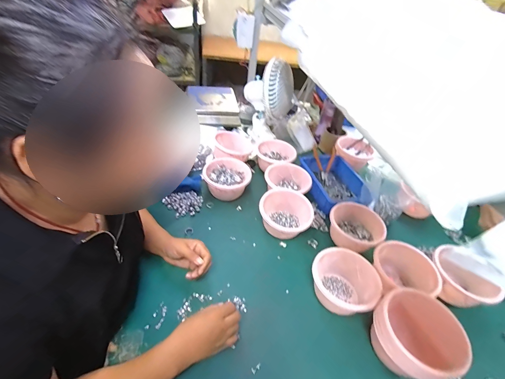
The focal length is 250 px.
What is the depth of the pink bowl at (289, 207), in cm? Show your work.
Edges: (259, 213), (314, 213)
Physical size ≈ 15.9 cm
Apparent size = 314 − 259 = 55 px
Distance from the camera = focal length × physical size / apparent size = 250 × 15.9 / 55 = 72.3 cm
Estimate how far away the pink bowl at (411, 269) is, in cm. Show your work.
Edges: (375, 269), (437, 269)
Physical size ≈ 15.6 cm
Apparent size = 437 − 375 = 62 px
Distance from the camera = focal length × physical size / apparent size = 250 × 15.6 / 62 = 62.9 cm
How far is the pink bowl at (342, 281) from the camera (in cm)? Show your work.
Edges: (313, 281), (381, 281)
Physical size ≈ 16.1 cm
Apparent size = 381 − 313 = 68 px
Distance from the camera = focal length × physical size / apparent size = 250 × 16.1 / 68 = 59.2 cm
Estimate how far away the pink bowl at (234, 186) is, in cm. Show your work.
Edges: (201, 176), (252, 176)
Physical size ≈ 16.8 cm
Apparent size = 252 − 201 = 51 px
Distance from the camera = focal length × physical size / apparent size = 250 × 16.8 / 51 = 82.4 cm
